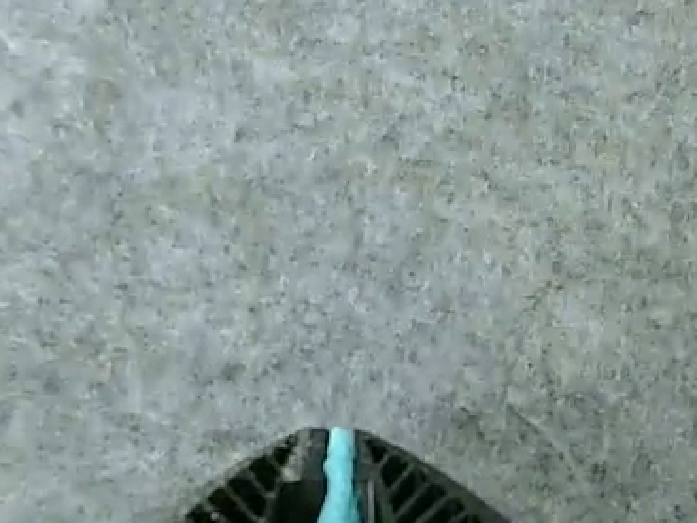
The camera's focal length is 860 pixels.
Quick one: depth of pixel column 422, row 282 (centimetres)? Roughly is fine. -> 19 centimetres
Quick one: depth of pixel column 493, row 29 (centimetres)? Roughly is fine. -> 21 centimetres
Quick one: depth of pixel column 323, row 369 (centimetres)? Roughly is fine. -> 18 centimetres
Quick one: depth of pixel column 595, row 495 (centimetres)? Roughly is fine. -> 18 centimetres
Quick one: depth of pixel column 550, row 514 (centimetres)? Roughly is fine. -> 17 centimetres
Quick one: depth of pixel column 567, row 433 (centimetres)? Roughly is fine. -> 18 centimetres
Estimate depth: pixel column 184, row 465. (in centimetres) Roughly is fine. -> 17 centimetres
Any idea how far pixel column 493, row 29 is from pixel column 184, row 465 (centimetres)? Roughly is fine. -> 12 centimetres
